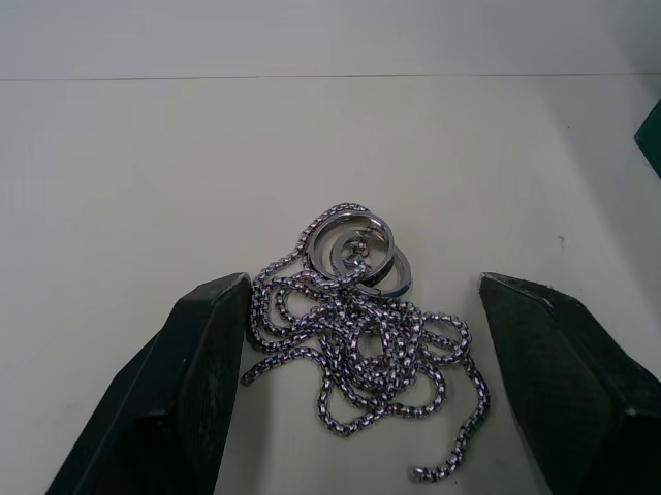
depth of pixel [497, 282]: 3 in
depth of pixel [195, 312]: 3 in
depth of pixel [316, 362]: 4 in
depth of pixel [241, 307]: 4 in
